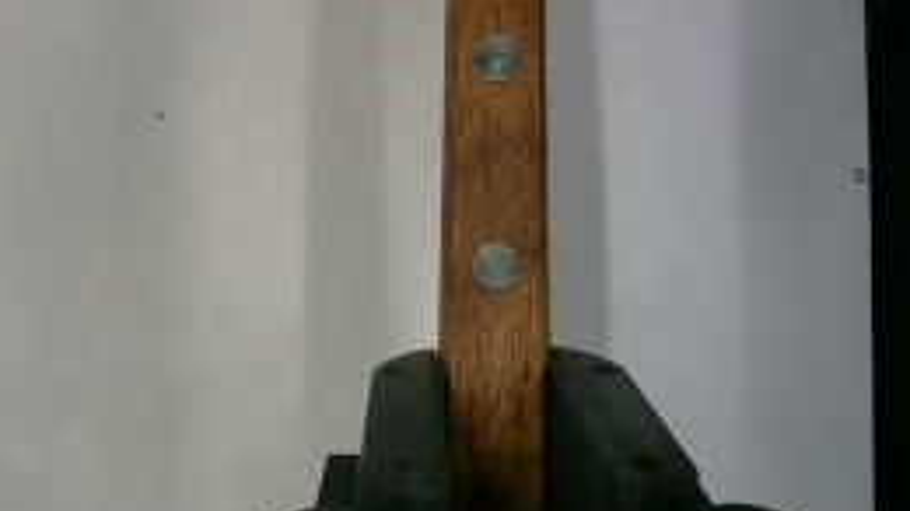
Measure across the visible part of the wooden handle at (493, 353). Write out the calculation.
Physical size ≈ 1.2 cm
Edge pixels: (442, 353), (547, 353)
Size in pixels = 547 - 442 = 105 px
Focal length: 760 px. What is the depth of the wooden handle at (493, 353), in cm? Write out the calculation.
Distance from the camera = focal length * physical size / size in pixels = 760 * 1.2 / 105 = 8.7 cm
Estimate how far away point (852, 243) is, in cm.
15.2
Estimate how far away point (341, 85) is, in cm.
15.7
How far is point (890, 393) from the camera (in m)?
0.191
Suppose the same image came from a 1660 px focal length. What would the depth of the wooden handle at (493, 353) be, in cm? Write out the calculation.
Distance from the camera = focal length * physical size / size in pixels = 1660 * 1.2 / 105 = 19.0 cm
